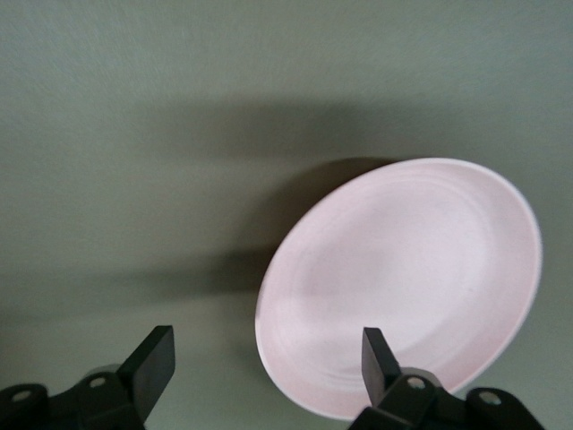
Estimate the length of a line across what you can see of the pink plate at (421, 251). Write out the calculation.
Physical size ≈ 19.7 cm
Edges: (255, 322), (541, 246)
Size in the image = sqrt((541 - 255)^2 + (322 - 246)^2) = 296 px
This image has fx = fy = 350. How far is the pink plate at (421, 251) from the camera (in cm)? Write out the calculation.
Depth = focal length * physical size / size in the image = 350 * 19.7 / 296 = 23.3 cm
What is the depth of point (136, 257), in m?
0.21
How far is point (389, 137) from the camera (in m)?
0.22
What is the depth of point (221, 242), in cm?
22.3
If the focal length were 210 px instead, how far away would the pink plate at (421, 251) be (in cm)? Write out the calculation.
Depth = focal length * physical size / size in the image = 210 * 19.7 / 296 = 14.0 cm
